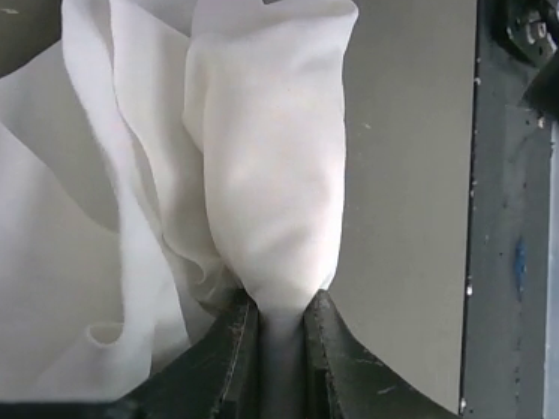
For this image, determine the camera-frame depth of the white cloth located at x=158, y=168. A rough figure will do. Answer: 125 millimeters
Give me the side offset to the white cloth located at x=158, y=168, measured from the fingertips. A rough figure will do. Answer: left 27 millimeters
